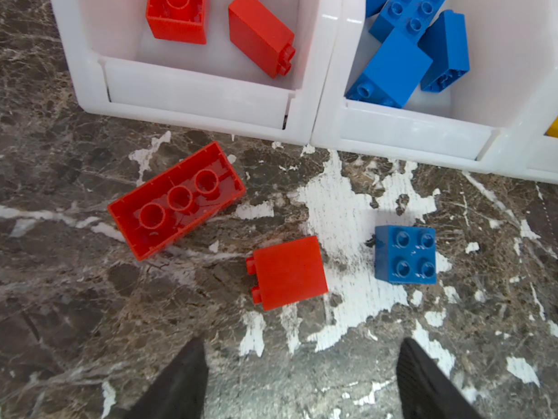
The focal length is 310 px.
Operator: Along the direction of approach, how far does the square blue brick at (385,85) lie ahead of the tips (cm)?
Robot: About 12.7 cm.
Operator: Which way and how far, horizontally and vertically, to line the fingers up with the square blue brick at (385,85) (cm)?
Robot: 5.3 cm right / 5.3 cm up.
